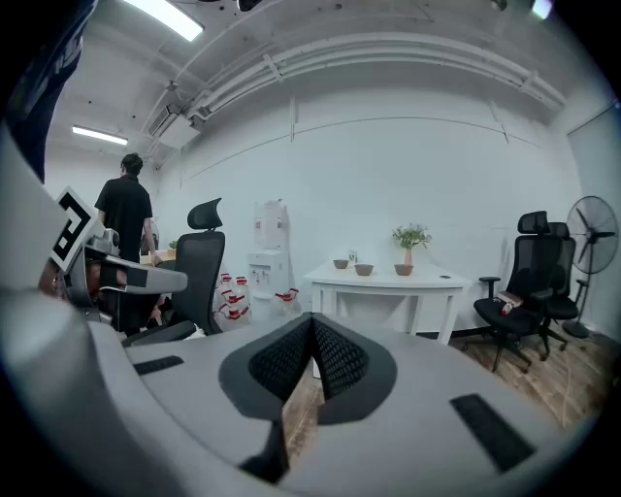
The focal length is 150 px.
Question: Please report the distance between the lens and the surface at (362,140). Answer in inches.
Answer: 47.7 in from the camera.

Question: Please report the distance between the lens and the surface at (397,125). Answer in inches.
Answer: 42.8 in from the camera.

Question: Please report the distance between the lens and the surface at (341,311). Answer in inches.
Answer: 52.7 in from the camera.

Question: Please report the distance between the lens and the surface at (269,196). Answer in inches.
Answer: 61.3 in from the camera.

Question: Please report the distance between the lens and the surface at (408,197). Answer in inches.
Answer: 43.7 in from the camera.

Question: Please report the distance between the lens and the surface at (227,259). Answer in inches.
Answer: 71.4 in from the camera.

